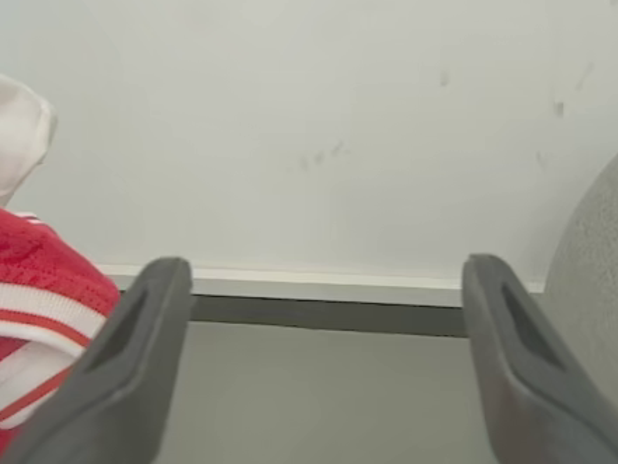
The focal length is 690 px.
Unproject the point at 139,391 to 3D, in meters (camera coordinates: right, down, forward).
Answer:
(-0.022, 0.021, 0.087)

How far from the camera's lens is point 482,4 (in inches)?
18.99

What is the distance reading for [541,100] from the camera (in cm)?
51.5

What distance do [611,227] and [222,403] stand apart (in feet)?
1.348

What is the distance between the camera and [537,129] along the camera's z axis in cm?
52.8

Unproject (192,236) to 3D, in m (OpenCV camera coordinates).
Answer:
(-0.111, 0.003, 0.651)

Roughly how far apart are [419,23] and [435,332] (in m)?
0.309

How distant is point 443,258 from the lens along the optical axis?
616 mm

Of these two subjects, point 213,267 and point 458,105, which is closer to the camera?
point 458,105

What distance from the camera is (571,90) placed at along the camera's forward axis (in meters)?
0.505

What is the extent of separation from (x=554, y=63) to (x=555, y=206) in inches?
5.02

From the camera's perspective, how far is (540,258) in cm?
59.5

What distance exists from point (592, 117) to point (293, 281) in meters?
0.308

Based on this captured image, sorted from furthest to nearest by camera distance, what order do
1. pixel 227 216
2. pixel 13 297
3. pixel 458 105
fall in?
1. pixel 227 216
2. pixel 458 105
3. pixel 13 297

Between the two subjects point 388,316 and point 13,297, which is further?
point 388,316

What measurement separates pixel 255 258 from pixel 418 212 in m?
0.168

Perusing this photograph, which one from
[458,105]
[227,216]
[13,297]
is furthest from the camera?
[227,216]

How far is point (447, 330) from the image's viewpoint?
65.5 centimetres

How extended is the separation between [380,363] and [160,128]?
301 millimetres

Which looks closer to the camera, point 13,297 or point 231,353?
point 13,297

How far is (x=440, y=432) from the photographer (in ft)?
1.902

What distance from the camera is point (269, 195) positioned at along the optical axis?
0.610 m

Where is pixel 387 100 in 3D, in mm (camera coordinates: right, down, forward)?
(64, -107, 537)
